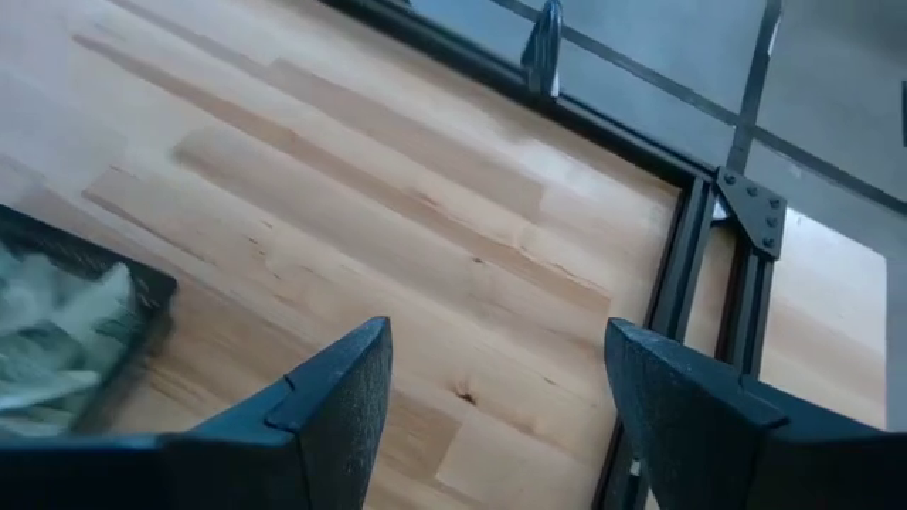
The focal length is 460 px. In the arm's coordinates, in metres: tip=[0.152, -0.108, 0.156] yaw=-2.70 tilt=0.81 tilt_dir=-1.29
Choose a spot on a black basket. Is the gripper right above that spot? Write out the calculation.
Black basket: at (30, 235)
Spot straight below the gripper: (431, 413)
Gap right in the image: about -0.201 m
Gap up in the image: about 0.070 m
Image right, in the arm's axes = (cos(yaw), sin(yaw)) = (cos(-2.70), sin(-2.70)) = (-0.904, -0.427)
Image up, in the arm's axes = (-sin(yaw), cos(yaw)) = (0.427, -0.904)
Move = gap right * image right + gap up * image up = -0.201 * (-0.904, -0.427) + 0.070 * (0.427, -0.904) = (0.212, 0.023) m
Goal = tip + move = (0.152, -0.108) + (0.212, 0.023) = (0.364, -0.085) m
Length of the move = sqrt(0.212^2 + 0.023^2) = 0.213 m
Lined up (within 0.02 m)? 0.213 >= 0.02, so no
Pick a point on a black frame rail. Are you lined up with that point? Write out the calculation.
Black frame rail: at (726, 200)
Spot straight below the gripper: (431, 413)
Gap right in the image: about 0.219 m
Gap up in the image: about 0.156 m
Image right, in the arm's axes = (cos(yaw), sin(yaw)) = (cos(-2.70), sin(-2.70)) = (-0.904, -0.427)
Image up, in the arm's axes = (-sin(yaw), cos(yaw)) = (0.427, -0.904)
Move = gap right * image right + gap up * image up = 0.219 * (-0.904, -0.427) + 0.156 * (0.427, -0.904) = (-0.131, -0.235) m
Goal = tip + move = (0.152, -0.108) + (-0.131, -0.235) = (0.021, -0.343) m
Length of the move = sqrt((-0.131)^2 + (-0.235)^2) = 0.269 m
Lined up (within 0.02 m)? 0.269 >= 0.02, so no
